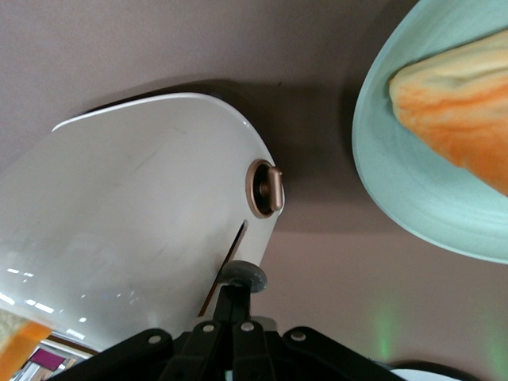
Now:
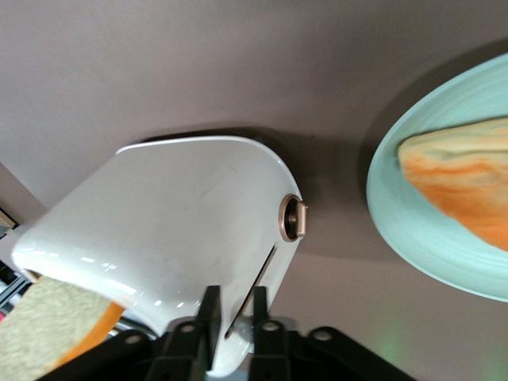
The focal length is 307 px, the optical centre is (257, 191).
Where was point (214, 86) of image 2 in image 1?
[152, 30]
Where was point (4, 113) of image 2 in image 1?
out of view
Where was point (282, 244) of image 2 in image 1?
[253, 222]
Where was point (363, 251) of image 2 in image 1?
[353, 222]
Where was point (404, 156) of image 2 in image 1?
[398, 91]
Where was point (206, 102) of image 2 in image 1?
[146, 53]
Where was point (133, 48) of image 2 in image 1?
out of view
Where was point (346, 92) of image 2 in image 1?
[317, 15]
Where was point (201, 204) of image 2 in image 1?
[137, 176]
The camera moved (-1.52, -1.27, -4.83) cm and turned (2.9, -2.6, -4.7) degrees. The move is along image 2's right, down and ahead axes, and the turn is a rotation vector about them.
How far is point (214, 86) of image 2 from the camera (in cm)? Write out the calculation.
Match in image 1: (152, 30)
Lens distortion: small
With the camera's turn undone = (152, 30) rotated by (-2.9, 2.6, 4.7) degrees = (182, 44)
Disparity in y = 44 - 86 = -42 px
Pixels from centre = 44 - 191 = -147 px
Depth = (focal length · move down - pixels from centre · move ahead) / disparity = (307 · (-1.27) - (-147) · (-4.83)) / (-42) = (-389.89 - 710.01) / (-42) = -1099.9 / (-42) = 26.2 cm
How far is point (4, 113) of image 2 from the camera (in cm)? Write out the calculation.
Match in image 1: out of view, so can't triangulate
Depth ≈ 43.9 cm
